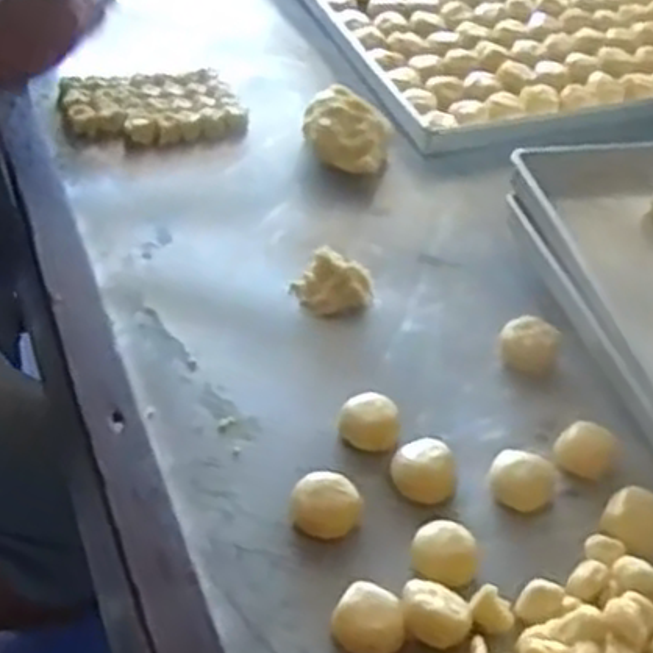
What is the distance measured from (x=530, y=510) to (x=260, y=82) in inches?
19.49

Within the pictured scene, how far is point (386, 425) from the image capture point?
27.15 inches

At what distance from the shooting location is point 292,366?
2.428ft

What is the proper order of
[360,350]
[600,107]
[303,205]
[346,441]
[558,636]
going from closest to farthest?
1. [558,636]
2. [346,441]
3. [360,350]
4. [303,205]
5. [600,107]

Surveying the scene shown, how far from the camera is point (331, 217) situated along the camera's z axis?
0.87 meters

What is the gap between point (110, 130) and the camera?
2.919 feet

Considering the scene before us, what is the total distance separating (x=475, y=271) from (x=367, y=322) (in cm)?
11.0

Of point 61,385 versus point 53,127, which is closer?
point 61,385

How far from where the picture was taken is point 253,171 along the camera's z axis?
2.913 ft

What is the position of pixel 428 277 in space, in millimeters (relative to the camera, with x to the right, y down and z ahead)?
(78, -38, 823)

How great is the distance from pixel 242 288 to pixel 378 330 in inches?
4.12

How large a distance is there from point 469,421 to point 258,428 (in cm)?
14.1

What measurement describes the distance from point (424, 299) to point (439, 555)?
0.777ft

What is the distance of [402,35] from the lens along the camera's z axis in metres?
1.04

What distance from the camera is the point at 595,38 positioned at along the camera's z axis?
1079mm

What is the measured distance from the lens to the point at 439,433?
710mm

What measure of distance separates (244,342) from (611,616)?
0.31 m

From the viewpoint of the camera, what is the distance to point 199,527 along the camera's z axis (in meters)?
0.63

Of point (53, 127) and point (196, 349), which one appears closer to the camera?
point (196, 349)

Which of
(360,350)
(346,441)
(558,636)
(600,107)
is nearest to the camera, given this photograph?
(558,636)

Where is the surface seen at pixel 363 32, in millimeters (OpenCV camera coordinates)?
(35, -285, 1033)

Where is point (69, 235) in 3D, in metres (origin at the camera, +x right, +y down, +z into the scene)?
(-0.185, -0.066, 0.778)
